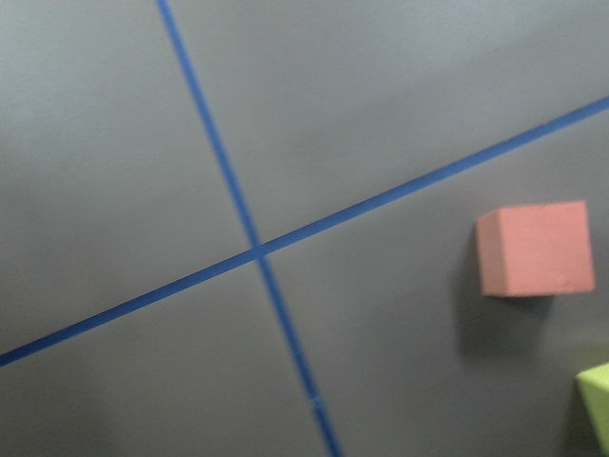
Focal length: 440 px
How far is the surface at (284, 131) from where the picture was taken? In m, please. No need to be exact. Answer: 0.40
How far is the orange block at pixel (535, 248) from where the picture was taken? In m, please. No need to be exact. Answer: 0.31
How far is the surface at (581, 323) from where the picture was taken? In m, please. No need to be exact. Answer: 0.36
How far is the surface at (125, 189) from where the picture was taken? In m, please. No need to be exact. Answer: 0.41
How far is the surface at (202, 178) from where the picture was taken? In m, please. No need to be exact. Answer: 0.40
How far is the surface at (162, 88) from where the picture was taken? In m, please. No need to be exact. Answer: 0.41
